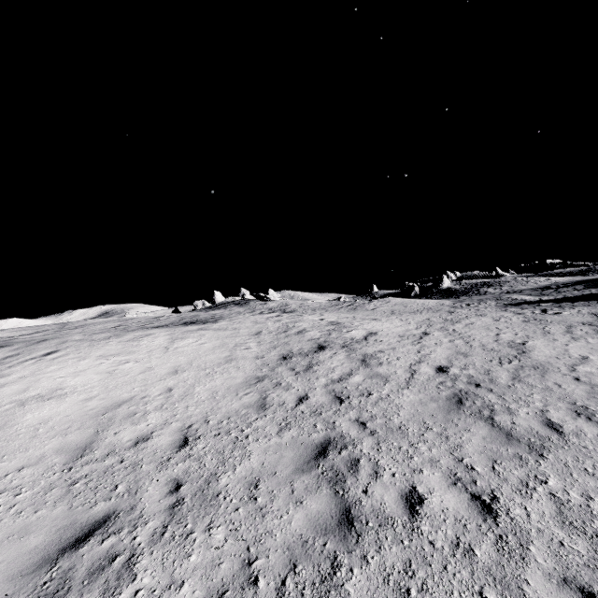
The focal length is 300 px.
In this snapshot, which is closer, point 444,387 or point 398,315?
point 444,387

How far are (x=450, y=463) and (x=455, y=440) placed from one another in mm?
828

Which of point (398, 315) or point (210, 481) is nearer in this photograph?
point (210, 481)

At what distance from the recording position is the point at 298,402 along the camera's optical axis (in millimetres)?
8391

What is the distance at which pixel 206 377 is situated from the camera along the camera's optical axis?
33.4ft

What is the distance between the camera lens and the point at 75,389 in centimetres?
915

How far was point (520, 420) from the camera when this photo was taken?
22.4ft

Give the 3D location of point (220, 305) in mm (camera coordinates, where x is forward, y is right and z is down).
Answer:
(48094, -12549, 977)

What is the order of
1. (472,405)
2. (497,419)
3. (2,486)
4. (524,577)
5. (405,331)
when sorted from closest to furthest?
1. (524,577)
2. (2,486)
3. (497,419)
4. (472,405)
5. (405,331)

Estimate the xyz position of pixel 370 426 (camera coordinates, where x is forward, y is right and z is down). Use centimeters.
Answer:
(702, 168, 299)

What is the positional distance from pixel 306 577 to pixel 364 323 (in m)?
17.5

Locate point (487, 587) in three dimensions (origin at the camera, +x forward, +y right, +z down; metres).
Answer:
(3.53, 2.22, 3.40)

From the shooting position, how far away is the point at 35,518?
16.0ft

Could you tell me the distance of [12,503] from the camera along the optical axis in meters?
5.21

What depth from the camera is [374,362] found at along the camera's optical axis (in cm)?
1141

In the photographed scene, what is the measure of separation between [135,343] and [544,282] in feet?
194

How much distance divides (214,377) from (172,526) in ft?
18.8

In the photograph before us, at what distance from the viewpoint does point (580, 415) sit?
688 centimetres

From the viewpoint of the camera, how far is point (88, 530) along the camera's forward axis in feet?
15.1

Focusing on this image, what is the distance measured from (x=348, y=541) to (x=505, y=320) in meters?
17.3

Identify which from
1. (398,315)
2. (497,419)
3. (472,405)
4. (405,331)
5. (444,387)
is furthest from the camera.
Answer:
(398,315)

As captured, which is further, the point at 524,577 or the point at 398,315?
the point at 398,315

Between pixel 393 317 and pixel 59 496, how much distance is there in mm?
21654
